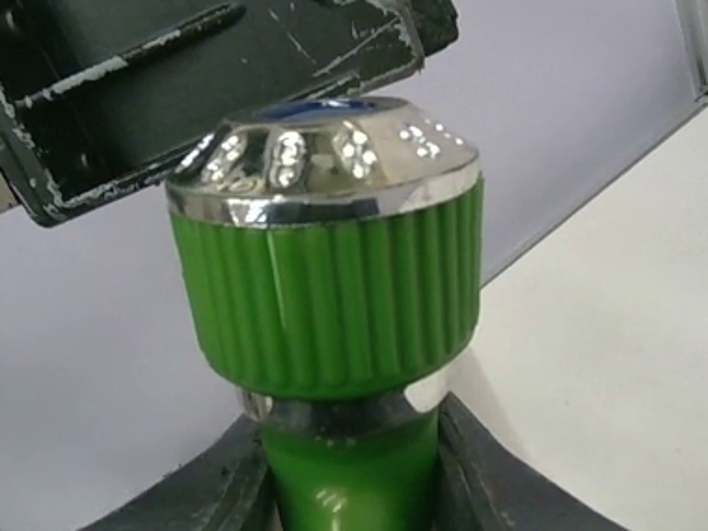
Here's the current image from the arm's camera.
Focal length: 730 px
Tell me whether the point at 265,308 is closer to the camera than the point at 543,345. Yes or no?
Yes

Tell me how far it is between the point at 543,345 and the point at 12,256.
420 mm

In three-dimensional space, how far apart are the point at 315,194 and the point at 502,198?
691 mm

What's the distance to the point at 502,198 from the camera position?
756 mm

